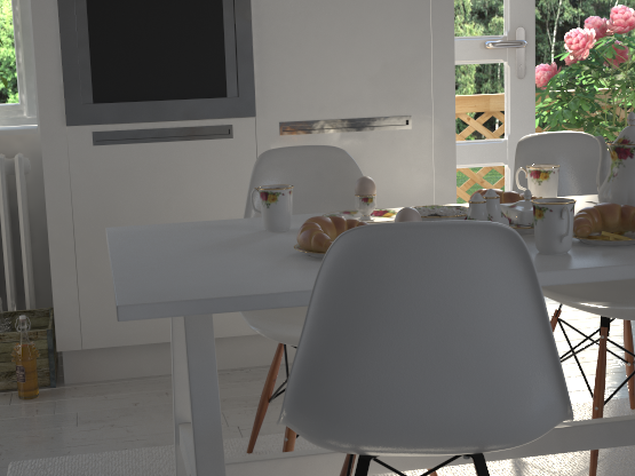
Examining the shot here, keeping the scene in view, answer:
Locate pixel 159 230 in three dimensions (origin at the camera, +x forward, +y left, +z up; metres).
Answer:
(2.25, 0.35, 0.02)

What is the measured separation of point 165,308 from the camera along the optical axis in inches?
61.2

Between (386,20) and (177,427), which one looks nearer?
(177,427)

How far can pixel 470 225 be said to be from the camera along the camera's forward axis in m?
1.36

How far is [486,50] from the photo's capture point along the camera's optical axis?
14.1 ft

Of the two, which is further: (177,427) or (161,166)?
(161,166)

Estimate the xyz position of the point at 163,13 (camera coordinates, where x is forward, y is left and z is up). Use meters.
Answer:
(3.19, 0.49, 0.71)

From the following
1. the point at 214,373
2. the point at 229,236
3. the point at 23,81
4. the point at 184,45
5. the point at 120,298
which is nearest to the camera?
the point at 120,298

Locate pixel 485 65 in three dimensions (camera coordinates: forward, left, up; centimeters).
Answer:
(1334, -220, 226)

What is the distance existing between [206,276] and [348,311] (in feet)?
1.21

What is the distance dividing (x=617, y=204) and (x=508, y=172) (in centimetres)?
248

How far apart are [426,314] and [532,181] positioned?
105 cm

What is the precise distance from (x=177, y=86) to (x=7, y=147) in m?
0.80

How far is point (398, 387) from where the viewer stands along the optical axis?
1470 mm

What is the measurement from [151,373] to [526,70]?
2102mm

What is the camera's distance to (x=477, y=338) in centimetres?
145

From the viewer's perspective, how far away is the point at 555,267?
1.72 m

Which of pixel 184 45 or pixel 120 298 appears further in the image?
pixel 184 45

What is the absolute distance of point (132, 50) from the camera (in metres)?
3.18

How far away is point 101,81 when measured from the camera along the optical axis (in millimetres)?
3176

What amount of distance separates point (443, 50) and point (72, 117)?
124 centimetres

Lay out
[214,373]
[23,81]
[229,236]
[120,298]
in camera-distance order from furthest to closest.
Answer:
[23,81]
[229,236]
[214,373]
[120,298]

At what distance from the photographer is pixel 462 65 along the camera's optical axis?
13.3 m
